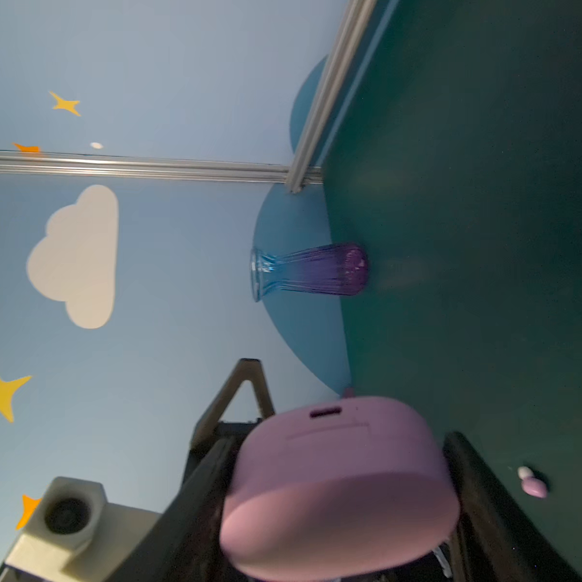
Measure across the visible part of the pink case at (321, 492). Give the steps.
Physical size ≈ 5.3 cm
Endpoints: (223, 514), (447, 466)
Apparent size = √((447 - 223)² + (514 - 466)²) = 229 px
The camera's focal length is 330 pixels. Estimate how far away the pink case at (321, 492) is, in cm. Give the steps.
Depth = focal length · physical size / apparent size = 330 · 5.3 / 229 = 7.6 cm
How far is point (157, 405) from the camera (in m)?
0.690
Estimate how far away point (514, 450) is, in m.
0.345
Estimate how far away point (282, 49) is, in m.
0.582
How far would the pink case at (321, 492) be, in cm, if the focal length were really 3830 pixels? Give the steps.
Depth = focal length · physical size / apparent size = 3830 · 5.3 / 229 = 88.6 cm
